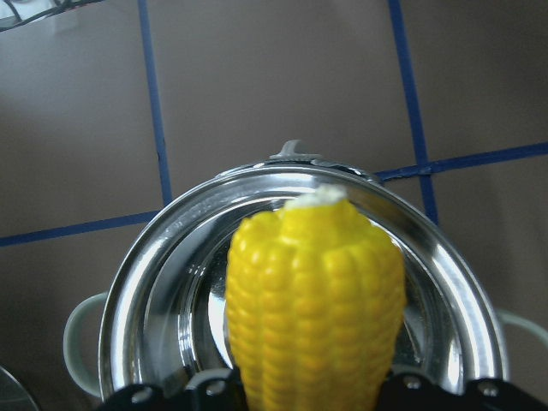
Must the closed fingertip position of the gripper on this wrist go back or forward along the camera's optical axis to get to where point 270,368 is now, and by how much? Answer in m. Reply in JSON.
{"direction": "back", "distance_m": 0.053}

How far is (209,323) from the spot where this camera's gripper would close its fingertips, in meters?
0.151

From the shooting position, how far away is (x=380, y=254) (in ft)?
0.352

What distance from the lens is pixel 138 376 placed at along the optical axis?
0.816ft

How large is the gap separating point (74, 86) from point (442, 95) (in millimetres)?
362

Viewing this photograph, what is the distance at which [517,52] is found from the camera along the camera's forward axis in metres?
0.332

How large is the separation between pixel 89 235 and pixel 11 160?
0.126m

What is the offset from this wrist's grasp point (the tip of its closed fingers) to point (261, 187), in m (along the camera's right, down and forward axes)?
(-0.020, -0.068, 0.064)

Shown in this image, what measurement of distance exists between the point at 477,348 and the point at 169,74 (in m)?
0.348

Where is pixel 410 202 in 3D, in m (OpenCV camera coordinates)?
(0.117, -0.004, 0.343)

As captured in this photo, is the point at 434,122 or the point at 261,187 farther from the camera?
the point at 434,122

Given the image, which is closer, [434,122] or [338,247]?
[338,247]

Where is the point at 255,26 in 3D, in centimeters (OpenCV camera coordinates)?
(-1.9, -17.2, 37.9)

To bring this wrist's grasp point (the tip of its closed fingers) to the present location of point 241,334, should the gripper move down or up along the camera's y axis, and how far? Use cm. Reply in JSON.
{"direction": "up", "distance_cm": 2.2}

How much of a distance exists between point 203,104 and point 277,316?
1.041 feet

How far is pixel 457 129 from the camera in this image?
33.8 centimetres

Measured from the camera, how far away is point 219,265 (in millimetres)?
284

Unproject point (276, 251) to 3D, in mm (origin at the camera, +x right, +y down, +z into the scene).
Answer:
(0, 12, 105)

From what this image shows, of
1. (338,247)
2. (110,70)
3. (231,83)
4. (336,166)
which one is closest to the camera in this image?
(338,247)

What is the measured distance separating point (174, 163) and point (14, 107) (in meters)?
0.199

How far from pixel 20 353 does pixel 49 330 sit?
1.61 inches

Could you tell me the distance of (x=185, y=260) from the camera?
0.260m

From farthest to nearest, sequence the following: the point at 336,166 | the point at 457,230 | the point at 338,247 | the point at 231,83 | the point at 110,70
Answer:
1. the point at 110,70
2. the point at 231,83
3. the point at 457,230
4. the point at 336,166
5. the point at 338,247

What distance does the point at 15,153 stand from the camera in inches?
16.70

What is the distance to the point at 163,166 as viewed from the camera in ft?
1.277

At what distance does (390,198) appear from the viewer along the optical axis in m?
0.206
